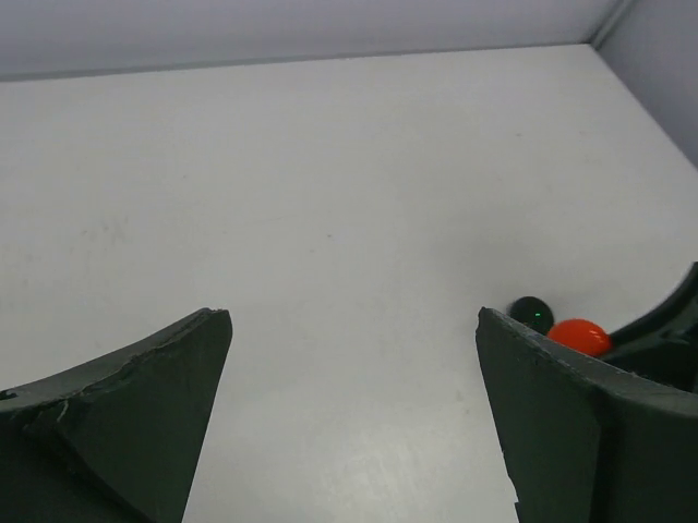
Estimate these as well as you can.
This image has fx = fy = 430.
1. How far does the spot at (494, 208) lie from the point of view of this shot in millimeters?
544
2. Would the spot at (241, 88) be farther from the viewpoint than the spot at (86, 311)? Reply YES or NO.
YES.
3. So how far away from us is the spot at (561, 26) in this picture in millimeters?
754
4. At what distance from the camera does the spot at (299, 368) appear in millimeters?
401
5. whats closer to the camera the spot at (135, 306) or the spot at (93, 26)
spot at (135, 306)
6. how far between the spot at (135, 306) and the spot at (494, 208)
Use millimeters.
426
